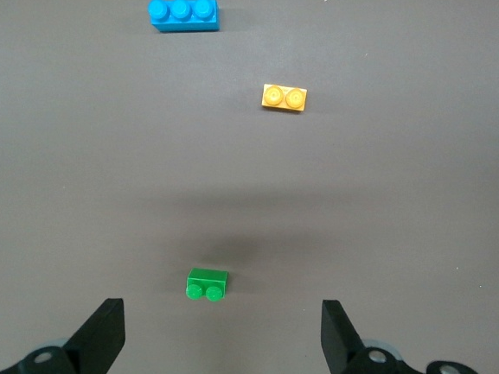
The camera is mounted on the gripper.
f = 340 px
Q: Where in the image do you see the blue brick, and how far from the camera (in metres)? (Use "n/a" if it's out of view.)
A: (183, 14), 0.462 m
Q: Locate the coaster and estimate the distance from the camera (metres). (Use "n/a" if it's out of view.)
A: n/a
